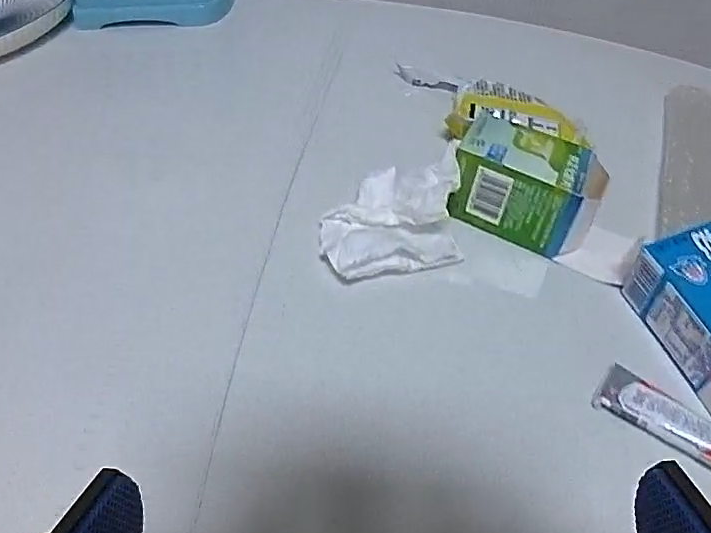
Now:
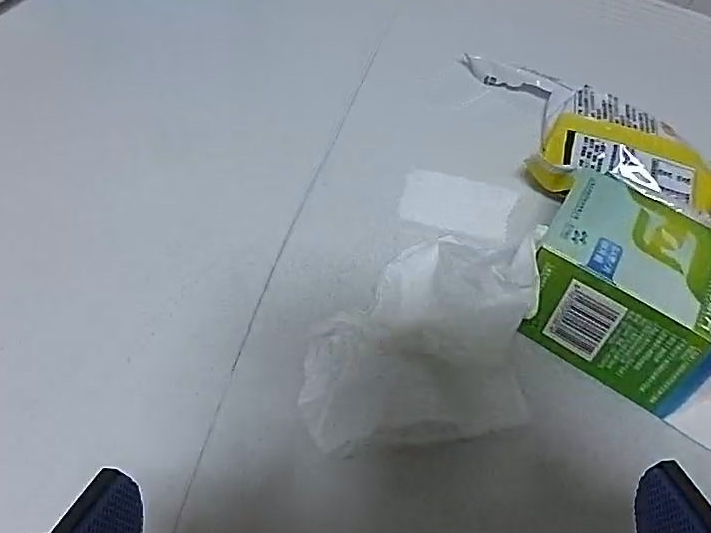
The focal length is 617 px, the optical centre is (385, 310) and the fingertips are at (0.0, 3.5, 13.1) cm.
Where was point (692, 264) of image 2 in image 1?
[551, 155]
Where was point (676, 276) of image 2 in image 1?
[542, 160]
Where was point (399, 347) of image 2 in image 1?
[375, 220]
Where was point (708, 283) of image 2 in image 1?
[563, 164]
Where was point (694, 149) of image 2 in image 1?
[558, 111]
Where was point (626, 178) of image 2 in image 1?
[509, 121]
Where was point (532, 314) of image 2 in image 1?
[456, 190]
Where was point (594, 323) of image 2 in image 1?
[496, 195]
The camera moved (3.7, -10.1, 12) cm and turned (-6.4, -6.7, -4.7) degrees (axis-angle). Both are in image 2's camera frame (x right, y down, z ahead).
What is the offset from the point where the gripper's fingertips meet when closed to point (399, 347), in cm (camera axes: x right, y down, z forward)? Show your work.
Match in image 1: (375, 220)
Lens distortion: small
Corrected for the turn = (375, 220) rotated by (6.4, 6.7, 4.7) degrees = (458, 150)
Shift in y = 150 - 347 = -197 px
Pixels from centre = 150 - 310 = -160 px
Depth = (focal length * move down - pixels from centre * move ahead) / shift = (617 * (-10.1) - (-160) * 12) / (-197) = (-6231.7 - (-1920)) / (-197) = -4311.7 / (-197) = 21.9 cm
Right of the camera = (x - centre x) * depth / focal length = (399 - 385) * 21.9 / 617 = 0.5 cm
Down from the camera = (y - centre y) * depth / focal length = (347 - 310) * 21.9 / 617 = 1.3 cm
Offset = (right, down, depth) - fingertips = (0.5, 1.3, 21.9) - (0.0, 3.5, 13.1) = (0.5, -2.2, 8.8) cm
If I closed now, would that point be between the fingertips? no
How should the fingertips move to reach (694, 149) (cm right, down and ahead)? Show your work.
Match in image 1: (558, 111)
Lens distortion: large, but it mostly cancels out here
Corrected for the turn = (558, 111) rotated by (6.4, 6.7, 4.7) degrees = (669, 41)
Shift in y = 41 - 149 = -108 px
Pixels from centre = 41 - 310 = -269 px
Depth = (focal length * move down - pixels from centre * move ahead) / shift = (617 * (-10.1) - (-269) * 12) / (-108) = (-6231.7 - (-3228)) / (-108) = -3003.7 / (-108) = 27.8 cm
Right of the camera ≈ 15.7 cm
Down from the camera ≈ -8.2 cm
Offset = (right, down, depth) - fingertips = (15.7, -8.2, 27.8) - (0.0, 3.5, 13.1) = (15.7, -11.7, 14.7) cm
If I closed now, would that point be between the fingertips? no
